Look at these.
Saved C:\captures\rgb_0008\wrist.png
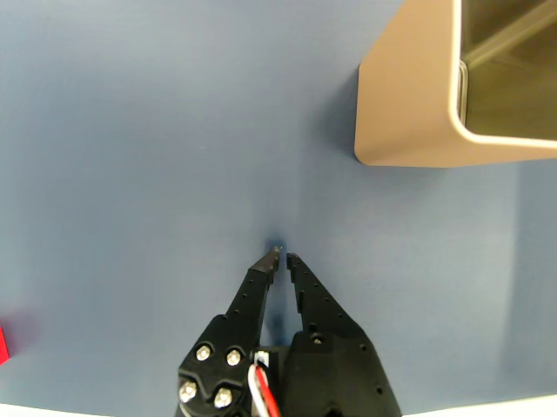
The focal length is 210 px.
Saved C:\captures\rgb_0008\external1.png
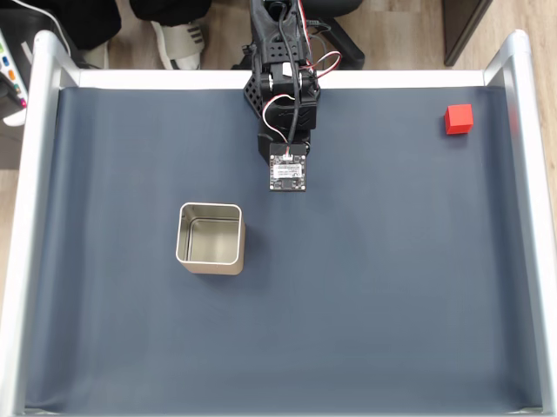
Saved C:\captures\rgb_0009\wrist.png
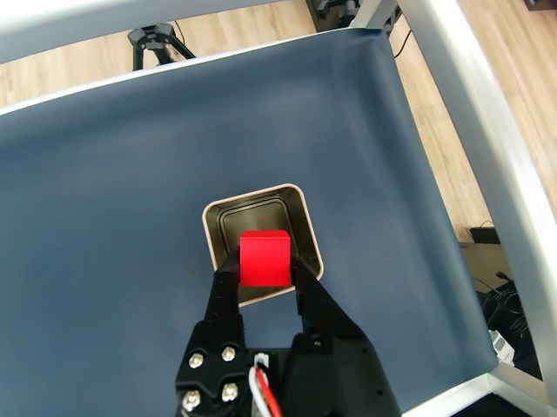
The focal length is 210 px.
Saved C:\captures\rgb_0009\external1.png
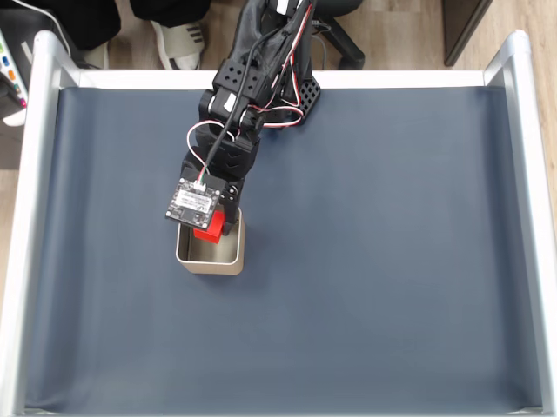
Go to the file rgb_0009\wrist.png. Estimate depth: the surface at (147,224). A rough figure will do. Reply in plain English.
The distance between the lens and the surface at (147,224) is 25 cm.

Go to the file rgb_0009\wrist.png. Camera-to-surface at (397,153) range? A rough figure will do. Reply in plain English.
Along the camera's viewing axis, the surface at (397,153) is 28 cm out.

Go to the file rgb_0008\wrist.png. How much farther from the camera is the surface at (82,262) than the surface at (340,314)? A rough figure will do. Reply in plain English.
With the surface at (340,314) set to zero depth, the surface at (82,262) sits at 7 cm.

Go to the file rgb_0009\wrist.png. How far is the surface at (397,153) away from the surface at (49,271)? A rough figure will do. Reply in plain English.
Taking depth into account, the surface at (397,153) and the surface at (49,271) are 43 cm apart.

